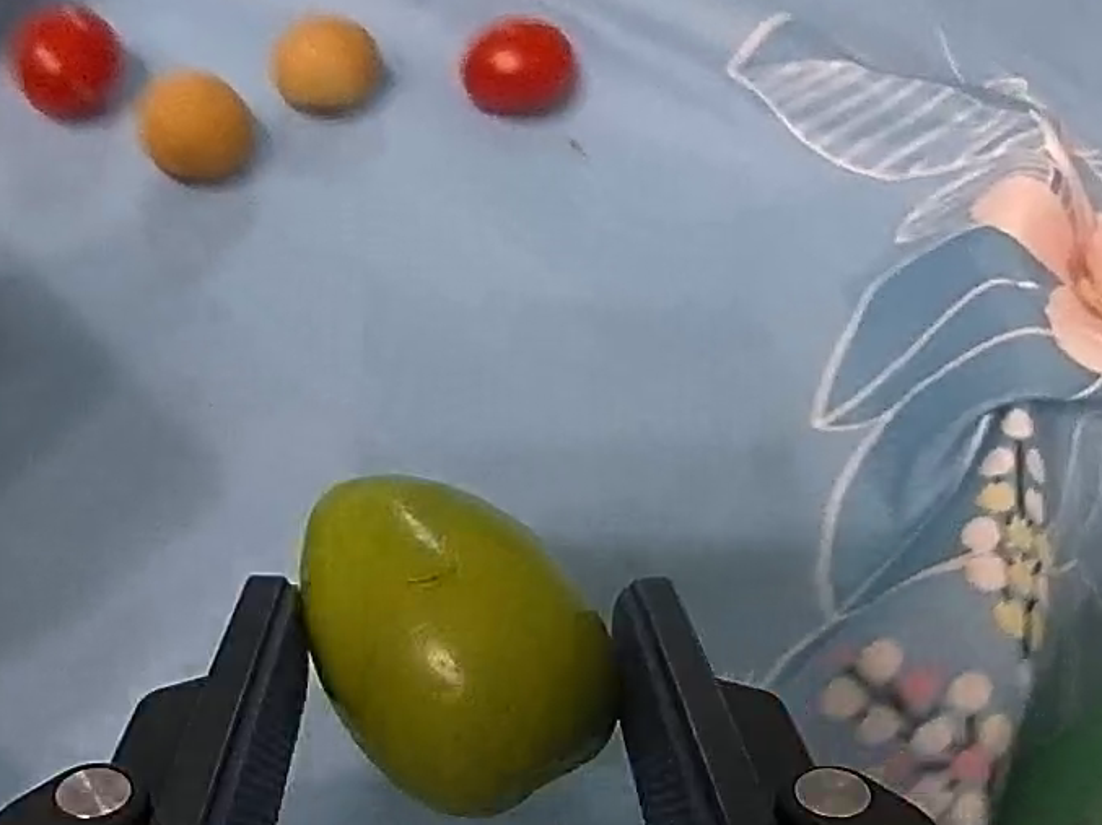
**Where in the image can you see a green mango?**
[450, 638]

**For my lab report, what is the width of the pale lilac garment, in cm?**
I can't tell, because I don't see any pale lilac garment.

